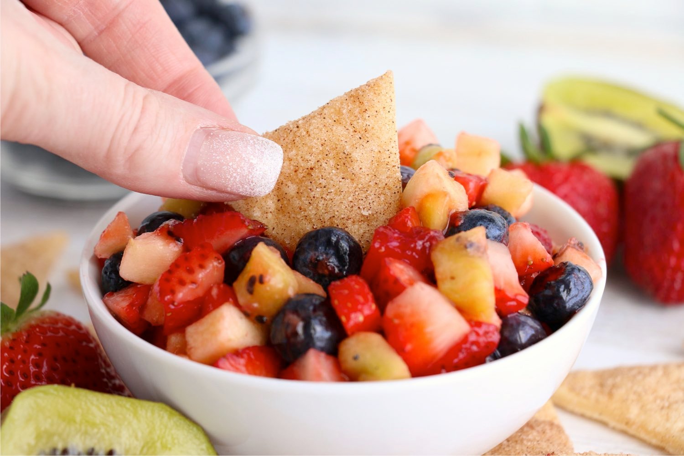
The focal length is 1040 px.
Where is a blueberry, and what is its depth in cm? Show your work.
Location: (306, 327)
Edges: (270, 336), (339, 319)
Apparent size = √((339 - 270)² + (336 - 319)²) = 71 px
Physical size ≈ 1.2 cm
Depth = focal length · physical size / apparent size = 1040 · 1.2 / 71 = 17.6 cm
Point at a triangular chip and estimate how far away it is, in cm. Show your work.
Location: (336, 169)
Edges: (277, 240), (393, 83)
Apparent size = √((393 - 277)² + (240 - 83)²) = 195 px
Physical size ≈ 4.1 cm
Depth = focal length · physical size / apparent size = 1040 · 4.1 / 195 = 21.9 cm
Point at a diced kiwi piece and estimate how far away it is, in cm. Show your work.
Location: (370, 358)
Edges: (339, 347), (410, 372)
Apparent size = √((410 - 339)² + (372 - 347)²) = 75 px
Physical size ≈ 1.3 cm
Depth = focal length · physical size / apparent size = 1040 · 1.3 / 75 = 18.0 cm
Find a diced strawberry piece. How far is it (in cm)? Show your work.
Location: (217, 230)
Edges: (173, 234), (265, 226)
Apparent size = √((265 - 173)² + (234 - 226)²) = 92 px
Physical size ≈ 1.8 cm
Depth = focal length · physical size / apparent size = 1040 · 1.8 / 92 = 20.3 cm
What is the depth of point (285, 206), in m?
0.22
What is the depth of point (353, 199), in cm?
21.5
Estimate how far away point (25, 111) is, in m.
0.18
